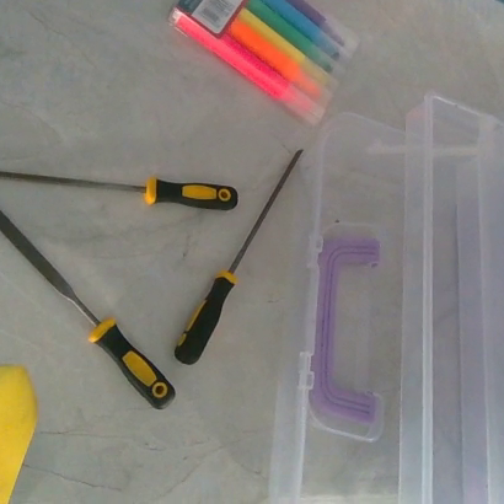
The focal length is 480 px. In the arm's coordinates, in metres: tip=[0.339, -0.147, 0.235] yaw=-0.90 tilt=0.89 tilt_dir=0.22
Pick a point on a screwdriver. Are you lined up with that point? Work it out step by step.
Screwdriver: at (199, 328)
Where the gripper would land if lowered vertically: (97, 379)
Gap right in the image ≈ 0.053 m
Gap up in the image ≈ 0.028 m
Image right, in the arm's axes = (cos(yaw), sin(yaw)) = (cos(-0.90), sin(-0.90)) = (0.622, -0.783)
Image up, in the arm's axes = (-sin(yaw), cos(yaw)) = (0.783, 0.622)
Move = gap right × image right + gap up × image up = 0.053 × (0.622, -0.783) + 0.028 × (0.783, 0.622) = (0.055, -0.024) m
Target = tip + move = (0.339, -0.147) + (0.055, -0.024) = (0.394, -0.171) m
Distance to move = √(0.055² + (-0.024)²) = 0.060 m
Lined up (within 0.02 m)? 0.060 ≥ 0.02, so no
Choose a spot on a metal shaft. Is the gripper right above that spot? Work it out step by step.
Metal shaft: at (298, 154)
Where the gripper would land if lowered vertically: (97, 379)
Gap right in the image ≈ 0.129 m
Gap up in the image ≈ 0.161 m
Image right, in the arm's axes = (cos(yaw), sin(yaw)) = (cos(-0.90), sin(-0.90)) = (0.622, -0.783)
Image up, in the arm's axes = (-sin(yaw), cos(yaw)) = (0.783, 0.622)
Move = gap right × image right + gap up × image up = 0.129 × (0.622, -0.783) + 0.161 × (0.783, 0.622) = (0.206, -0.001) m
Target = tip + move = (0.339, -0.147) + (0.206, -0.001) = (0.545, -0.148) m
Distance to move = √(0.206² + (-0.001)²) = 0.206 m
Lined up (within 0.02 m)? 0.206 ≥ 0.02, so no
